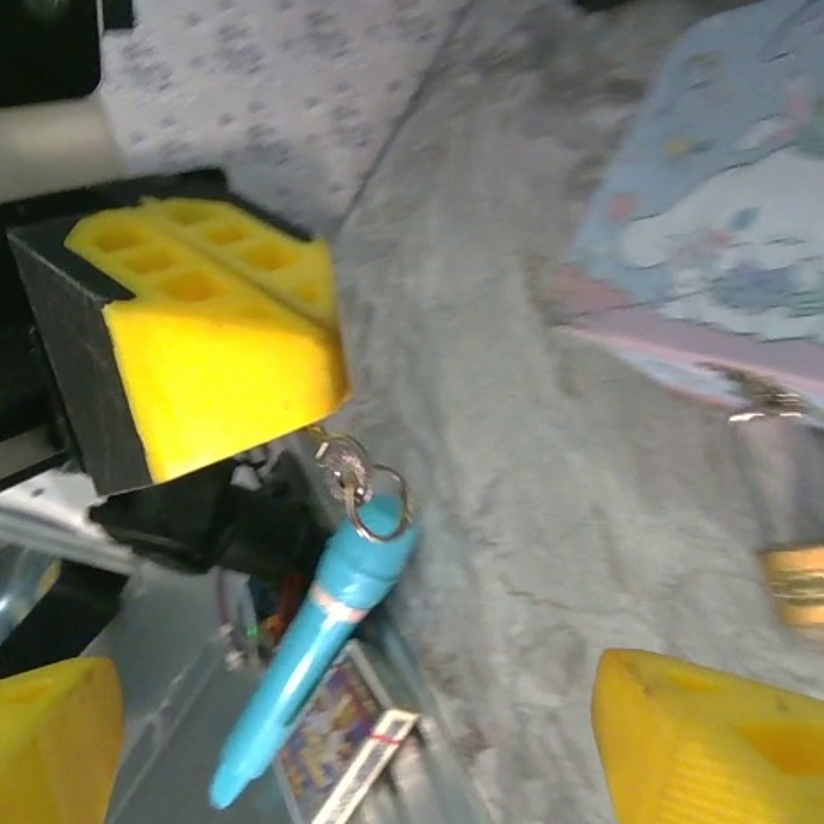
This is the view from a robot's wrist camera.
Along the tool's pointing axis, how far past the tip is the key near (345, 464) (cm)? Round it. 5 cm.
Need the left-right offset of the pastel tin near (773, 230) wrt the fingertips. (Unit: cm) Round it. 13 cm to the right.
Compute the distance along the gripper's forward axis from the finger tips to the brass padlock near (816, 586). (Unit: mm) 100 mm.
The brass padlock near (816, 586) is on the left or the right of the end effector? Right.
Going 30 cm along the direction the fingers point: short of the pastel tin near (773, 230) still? No.
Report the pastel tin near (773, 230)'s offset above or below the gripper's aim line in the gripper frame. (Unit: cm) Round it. 4 cm up.
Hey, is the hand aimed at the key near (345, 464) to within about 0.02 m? Yes.
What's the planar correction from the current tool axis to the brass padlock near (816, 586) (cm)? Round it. 14 cm to the right, 6 cm down.
